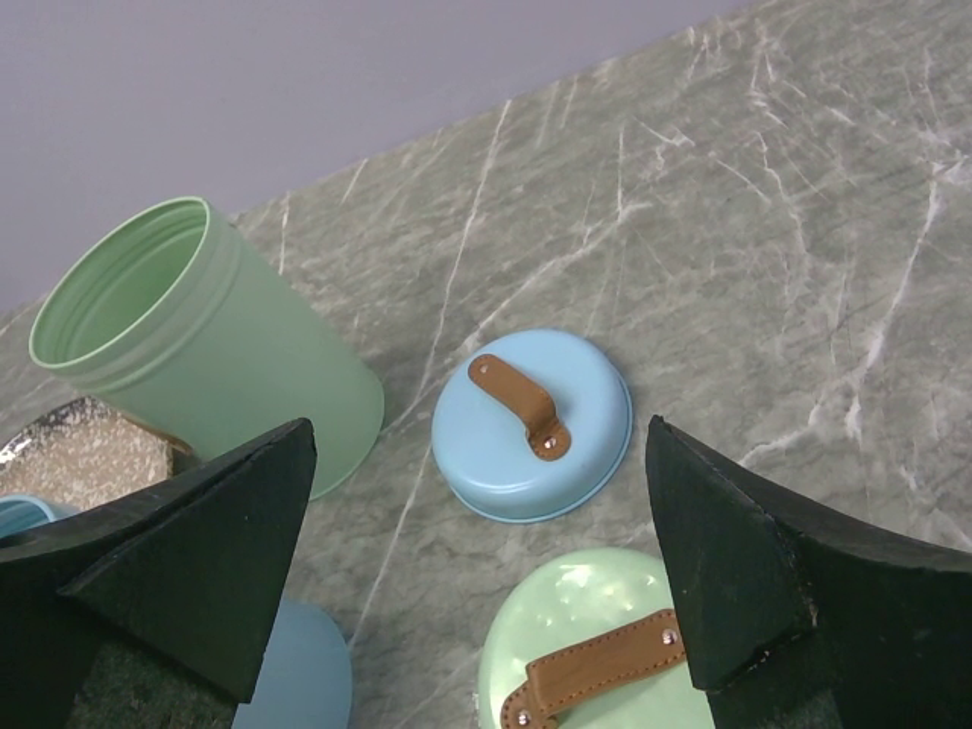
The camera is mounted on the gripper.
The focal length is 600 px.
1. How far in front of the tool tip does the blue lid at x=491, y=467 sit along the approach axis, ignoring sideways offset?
7.0 centimetres
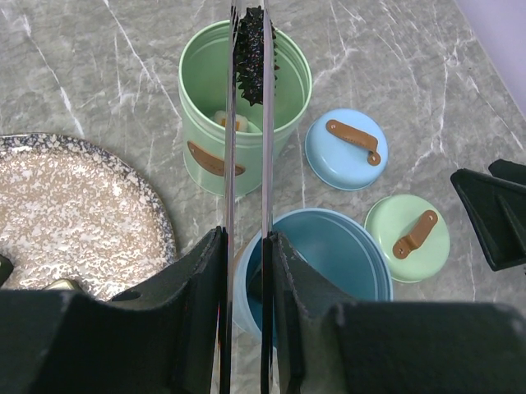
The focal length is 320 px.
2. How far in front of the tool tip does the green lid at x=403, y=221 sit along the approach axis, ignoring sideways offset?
14.9 centimetres
